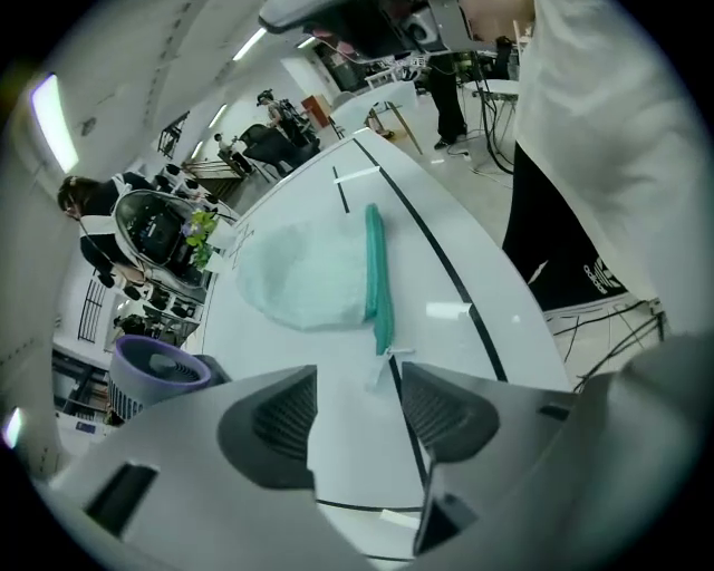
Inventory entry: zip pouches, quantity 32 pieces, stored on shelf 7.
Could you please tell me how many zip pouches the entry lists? 32 pieces
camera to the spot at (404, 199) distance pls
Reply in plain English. Depth: 193 millimetres.
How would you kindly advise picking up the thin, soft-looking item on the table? Grip it gently by its thicker edge
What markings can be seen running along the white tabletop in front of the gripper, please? Long black lines
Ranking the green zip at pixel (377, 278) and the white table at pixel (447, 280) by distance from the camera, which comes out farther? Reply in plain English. Probably the green zip.
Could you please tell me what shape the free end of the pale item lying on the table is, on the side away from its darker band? It has a rounded, curved shape.
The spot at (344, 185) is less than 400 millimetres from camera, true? yep
